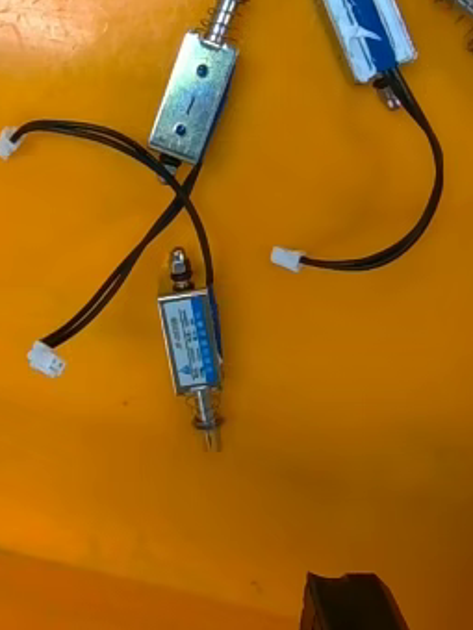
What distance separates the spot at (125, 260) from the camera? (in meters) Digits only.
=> 0.202
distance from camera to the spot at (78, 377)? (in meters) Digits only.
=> 0.214
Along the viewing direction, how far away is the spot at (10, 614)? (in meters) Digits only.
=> 0.214
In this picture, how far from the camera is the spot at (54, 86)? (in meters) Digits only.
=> 0.186
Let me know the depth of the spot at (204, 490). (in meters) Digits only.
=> 0.228
